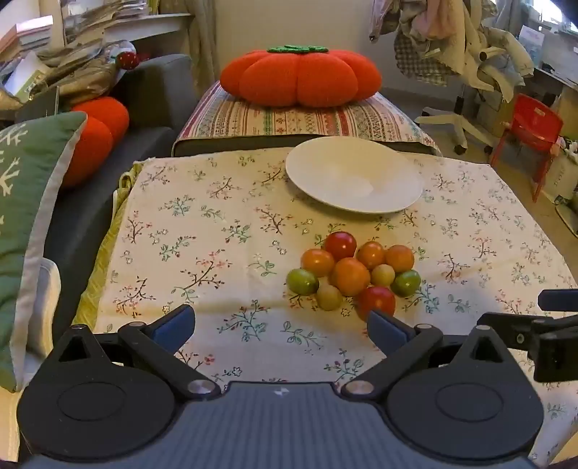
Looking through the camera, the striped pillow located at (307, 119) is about 48.4 centimetres away.
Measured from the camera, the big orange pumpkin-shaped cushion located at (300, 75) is 43.1 centimetres away.
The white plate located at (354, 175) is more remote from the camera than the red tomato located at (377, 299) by 17.2 centimetres.
